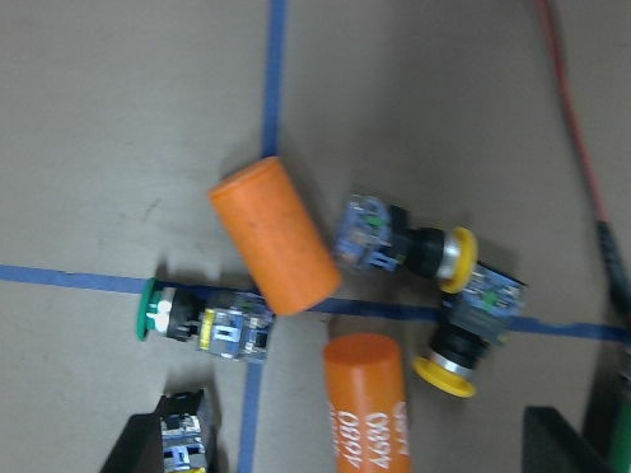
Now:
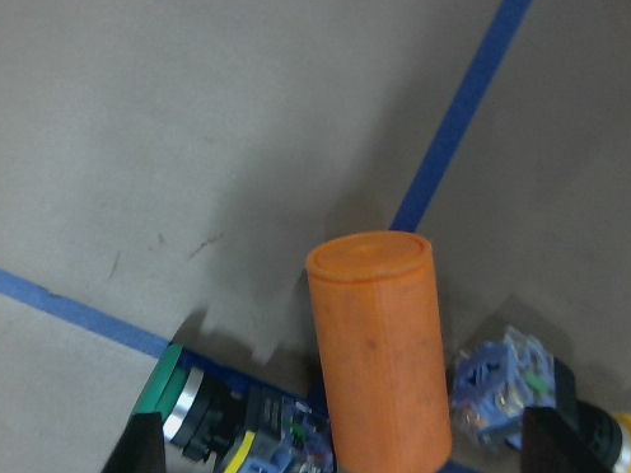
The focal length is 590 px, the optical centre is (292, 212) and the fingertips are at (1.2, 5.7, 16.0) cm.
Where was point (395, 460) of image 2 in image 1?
[297, 294]
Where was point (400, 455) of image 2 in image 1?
[299, 290]
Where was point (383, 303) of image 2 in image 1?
[249, 196]
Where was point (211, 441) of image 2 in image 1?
[190, 326]
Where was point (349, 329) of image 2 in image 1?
[237, 220]
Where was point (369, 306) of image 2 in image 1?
[242, 201]
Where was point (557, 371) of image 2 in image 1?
[393, 212]
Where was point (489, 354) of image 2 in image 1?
[344, 214]
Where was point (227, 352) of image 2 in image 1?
[190, 276]
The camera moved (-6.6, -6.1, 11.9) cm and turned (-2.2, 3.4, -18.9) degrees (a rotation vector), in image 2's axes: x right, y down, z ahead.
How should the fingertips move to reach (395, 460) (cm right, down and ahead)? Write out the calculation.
Same point in image 1: (297, 294)
Lens distortion: small
With the camera's turn undone = (297, 294) rotated by (2.2, -3.4, 18.9) degrees = (240, 263)
Disparity in y = 263 - 460 = -197 px
Pixels from centre = 263 - 212 = 51 px
Depth = (focal length * move down - pixels from centre * move ahead) / disparity = (590 * (-6.1) - 51 * 11.9) / (-197) = (-3599 - 606.9) / (-197) = -4205.9 / (-197) = 21.3 cm
Right of the camera = (x - centre x) * depth / focal length = (395 - 292) * 21.3 / 590 = 3.7 cm
Down from the camera = (y - centre y) * depth / focal length = (460 - 212) * 21.3 / 590 = 9.0 cm
Offset = (right, down, depth) - fingertips = (3.7, 9.0, 21.3) - (1.2, 5.7, 16.0) = (2.5, 3.3, 5.3) cm
Between the fingers? no
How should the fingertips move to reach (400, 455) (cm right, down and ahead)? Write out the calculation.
Same point in image 1: (299, 290)
Lens distortion: small
With the camera's turn undone = (299, 290) rotated by (2.2, -3.4, 18.9) degrees = (243, 260)
Disparity in y = 260 - 455 = -195 px
Pixels from centre = 260 - 212 = 48 px
Depth = (focal length * move down - pixels from centre * move ahead) / disparity = (590 * (-6.1) - 48 * 11.9) / (-195) = (-3599 - 571.2) / (-195) = -4170.2 / (-195) = 21.4 cm
Right of the camera = (x - centre x) * depth / focal length = (400 - 292) * 21.4 / 590 = 3.9 cm
Down from the camera = (y - centre y) * depth / focal length = (455 - 212) * 21.4 / 590 = 8.8 cm
Offset = (right, down, depth) - fingertips = (3.9, 8.8, 21.4) - (1.2, 5.7, 16.0) = (2.7, 3.1, 5.4) cm
Between the fingers? no
